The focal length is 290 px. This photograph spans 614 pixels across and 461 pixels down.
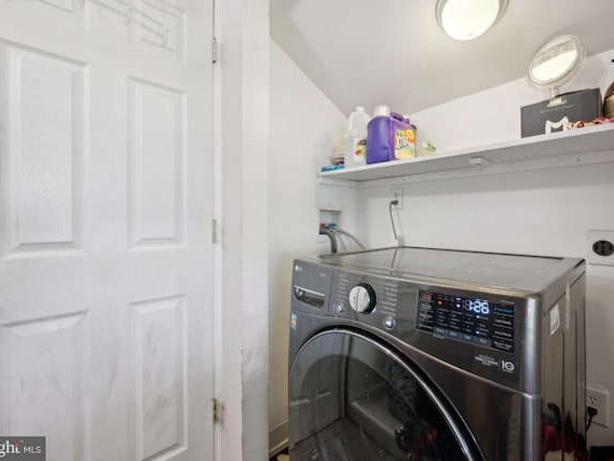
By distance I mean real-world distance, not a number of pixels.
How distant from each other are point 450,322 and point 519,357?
0.41 feet

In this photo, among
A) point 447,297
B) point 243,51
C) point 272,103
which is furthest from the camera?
point 272,103

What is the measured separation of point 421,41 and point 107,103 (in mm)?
1255

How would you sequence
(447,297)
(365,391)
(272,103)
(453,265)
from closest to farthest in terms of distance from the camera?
(447,297), (365,391), (453,265), (272,103)

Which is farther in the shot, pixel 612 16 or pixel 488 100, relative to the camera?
pixel 488 100

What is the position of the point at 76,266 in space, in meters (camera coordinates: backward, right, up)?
(-0.96, -0.75, -0.12)

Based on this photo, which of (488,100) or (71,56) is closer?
(71,56)

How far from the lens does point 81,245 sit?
97 centimetres

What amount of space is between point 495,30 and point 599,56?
14.7 inches

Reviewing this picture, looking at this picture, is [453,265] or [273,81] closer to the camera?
[453,265]

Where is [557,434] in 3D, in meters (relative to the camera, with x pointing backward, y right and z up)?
(-0.56, 0.51, -0.41)

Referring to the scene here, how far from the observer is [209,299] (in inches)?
49.7

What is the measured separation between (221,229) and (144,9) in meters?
0.87

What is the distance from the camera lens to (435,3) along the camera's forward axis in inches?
43.5

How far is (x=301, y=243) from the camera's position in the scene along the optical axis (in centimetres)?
151

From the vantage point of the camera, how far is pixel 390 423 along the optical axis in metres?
0.69

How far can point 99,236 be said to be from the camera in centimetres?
100

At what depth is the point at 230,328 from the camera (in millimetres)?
1196

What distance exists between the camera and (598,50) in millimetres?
1000

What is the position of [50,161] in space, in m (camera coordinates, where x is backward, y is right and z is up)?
(-0.92, -0.80, 0.22)

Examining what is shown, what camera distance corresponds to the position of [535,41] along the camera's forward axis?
105cm

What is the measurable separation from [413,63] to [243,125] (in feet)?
2.77

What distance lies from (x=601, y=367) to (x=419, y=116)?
4.25 feet
